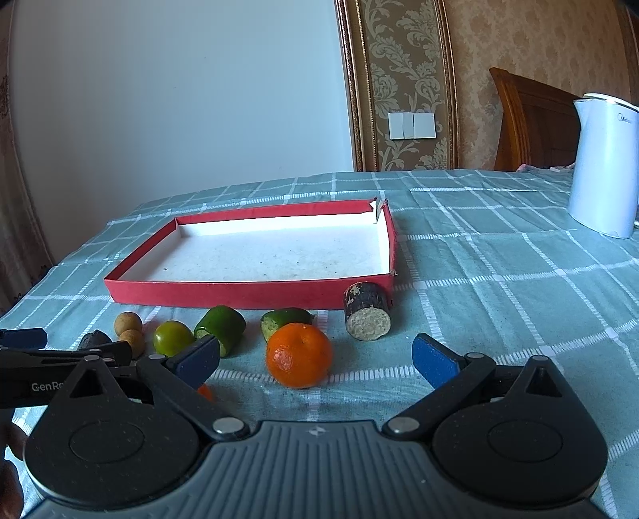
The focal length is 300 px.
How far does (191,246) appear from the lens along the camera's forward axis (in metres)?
0.411

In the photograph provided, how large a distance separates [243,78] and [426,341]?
3.087 ft

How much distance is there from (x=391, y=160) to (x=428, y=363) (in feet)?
2.983

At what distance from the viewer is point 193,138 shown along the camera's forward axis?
837 mm

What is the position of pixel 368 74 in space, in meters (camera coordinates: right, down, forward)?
(0.157, -0.584, 0.768)

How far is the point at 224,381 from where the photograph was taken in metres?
0.198

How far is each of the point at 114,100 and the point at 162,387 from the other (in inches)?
42.07

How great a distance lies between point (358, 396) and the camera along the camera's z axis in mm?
178

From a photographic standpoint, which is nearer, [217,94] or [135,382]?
[135,382]

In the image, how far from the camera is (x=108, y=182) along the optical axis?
0.829 meters

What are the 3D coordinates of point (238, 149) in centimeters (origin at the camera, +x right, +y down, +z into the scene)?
(-25.0, -37.2, 88.5)

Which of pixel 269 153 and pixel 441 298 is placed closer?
pixel 441 298

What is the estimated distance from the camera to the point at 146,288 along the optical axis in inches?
10.73

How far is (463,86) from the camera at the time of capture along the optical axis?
876 millimetres

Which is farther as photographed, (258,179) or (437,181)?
(258,179)

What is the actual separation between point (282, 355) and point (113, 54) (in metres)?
1.103

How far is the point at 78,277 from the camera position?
1.253ft

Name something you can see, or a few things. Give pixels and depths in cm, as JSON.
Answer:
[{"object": "mandarin", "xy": [299, 355], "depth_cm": 17.8}]
